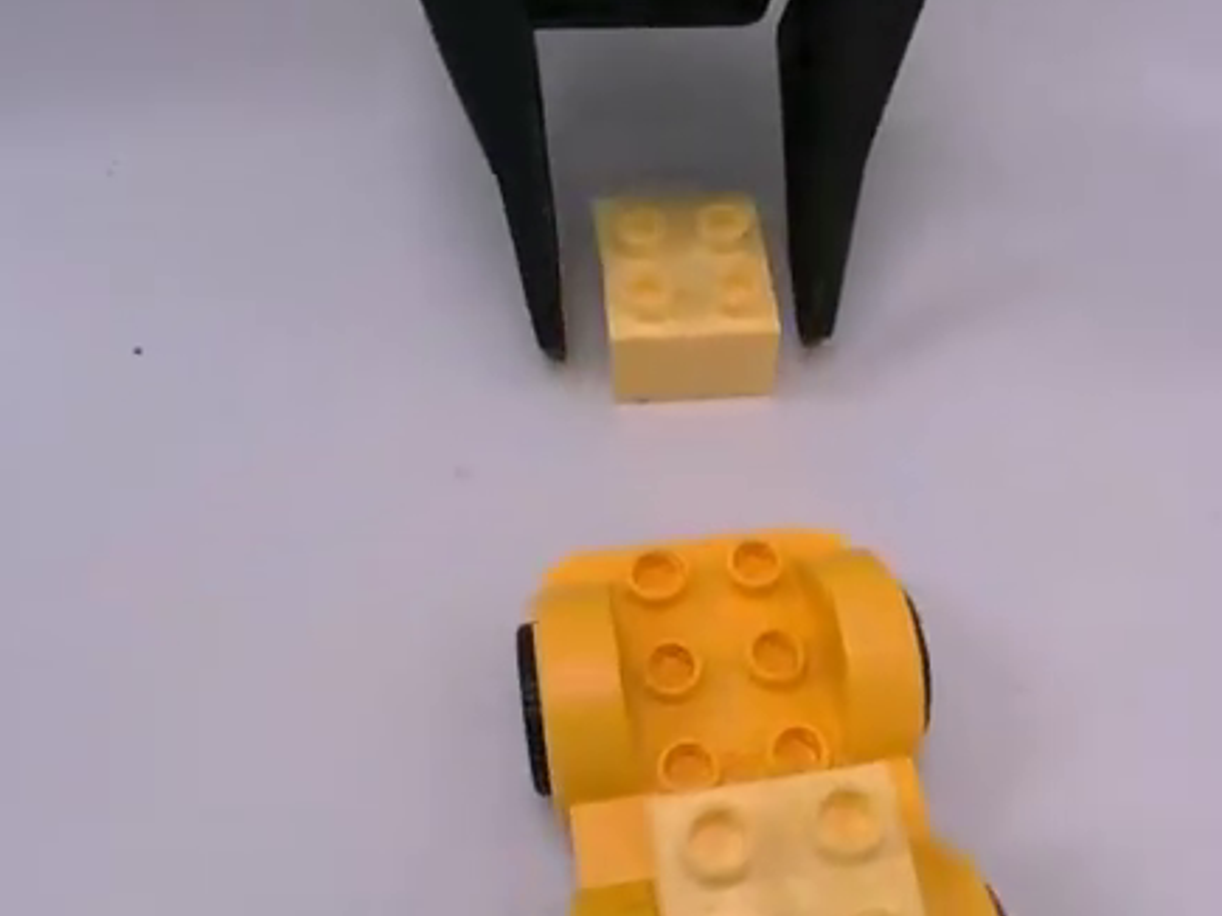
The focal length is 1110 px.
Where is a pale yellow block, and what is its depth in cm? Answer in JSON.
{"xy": [684, 262], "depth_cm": 21.0}
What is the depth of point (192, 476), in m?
0.204
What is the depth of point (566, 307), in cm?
22.9
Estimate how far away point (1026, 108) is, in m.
0.268
